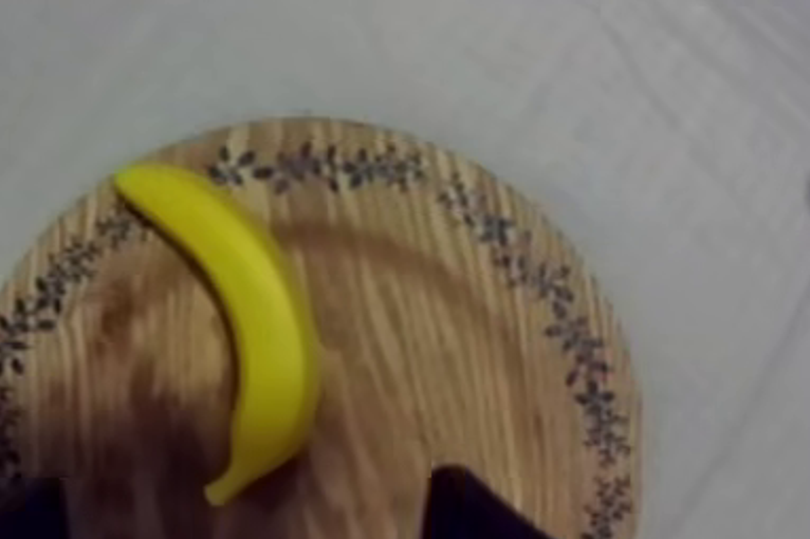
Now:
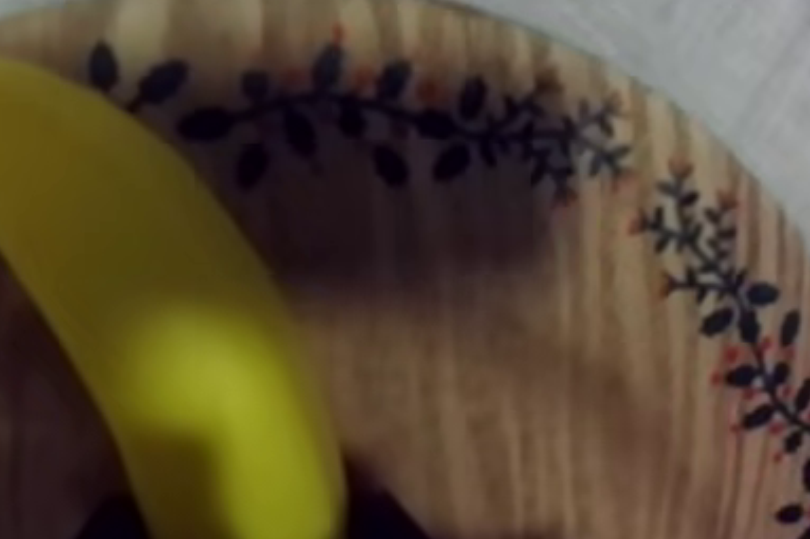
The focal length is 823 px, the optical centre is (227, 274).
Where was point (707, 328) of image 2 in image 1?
[481, 240]
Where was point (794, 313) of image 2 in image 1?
[527, 231]
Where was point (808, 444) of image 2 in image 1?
[552, 294]
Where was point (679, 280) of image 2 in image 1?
[461, 219]
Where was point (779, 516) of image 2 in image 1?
[546, 332]
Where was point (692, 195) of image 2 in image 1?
[461, 184]
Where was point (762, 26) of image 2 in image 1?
[504, 113]
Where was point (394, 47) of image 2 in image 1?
[330, 140]
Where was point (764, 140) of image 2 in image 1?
[509, 162]
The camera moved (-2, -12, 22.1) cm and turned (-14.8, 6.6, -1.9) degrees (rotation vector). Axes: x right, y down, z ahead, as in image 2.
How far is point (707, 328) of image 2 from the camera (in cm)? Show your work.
In image 1: (481, 240)
Lens distortion: too large to triangulate
Depth by eye ~ 14.6 cm
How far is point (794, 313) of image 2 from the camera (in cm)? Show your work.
In image 1: (527, 231)
Lens distortion: too large to triangulate
Depth by eye ~ 14.3 cm
